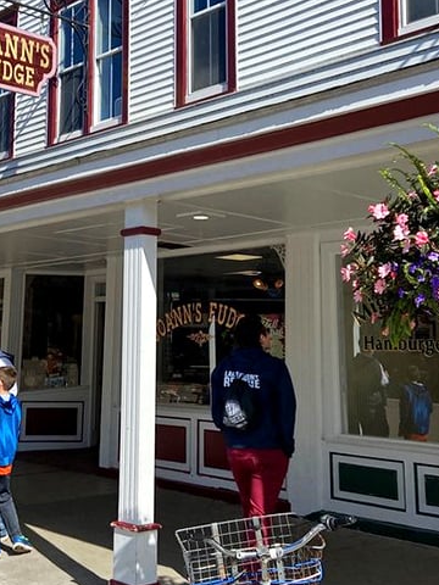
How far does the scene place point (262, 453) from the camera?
603cm

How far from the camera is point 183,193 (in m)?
6.34

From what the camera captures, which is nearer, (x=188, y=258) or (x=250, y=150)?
(x=250, y=150)

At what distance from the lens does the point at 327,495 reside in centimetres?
861

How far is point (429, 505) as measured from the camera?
785 cm

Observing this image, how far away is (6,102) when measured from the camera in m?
9.94

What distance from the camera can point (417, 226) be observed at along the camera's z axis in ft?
11.7

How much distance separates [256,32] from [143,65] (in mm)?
1491

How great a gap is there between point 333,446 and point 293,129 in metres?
4.17

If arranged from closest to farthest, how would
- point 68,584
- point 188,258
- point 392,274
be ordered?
1. point 392,274
2. point 68,584
3. point 188,258

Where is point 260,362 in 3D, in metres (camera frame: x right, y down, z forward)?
(0.28, 0.49, 6.06)

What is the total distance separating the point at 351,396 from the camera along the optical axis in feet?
28.2

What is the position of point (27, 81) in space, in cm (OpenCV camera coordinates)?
(-203, -224, 861)

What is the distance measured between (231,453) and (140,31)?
429cm

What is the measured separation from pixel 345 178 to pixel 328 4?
62.2 inches

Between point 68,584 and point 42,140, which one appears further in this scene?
point 42,140

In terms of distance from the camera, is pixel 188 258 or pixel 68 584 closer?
pixel 68 584

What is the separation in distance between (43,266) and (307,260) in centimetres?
554

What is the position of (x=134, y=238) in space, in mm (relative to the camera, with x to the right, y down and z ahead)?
(-664, -426, 6526)

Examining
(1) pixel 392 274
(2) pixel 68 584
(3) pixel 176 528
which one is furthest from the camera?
(3) pixel 176 528

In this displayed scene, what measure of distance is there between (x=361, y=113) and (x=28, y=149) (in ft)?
17.7

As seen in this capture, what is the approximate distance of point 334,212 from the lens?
7439mm

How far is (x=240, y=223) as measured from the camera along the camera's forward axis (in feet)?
26.8
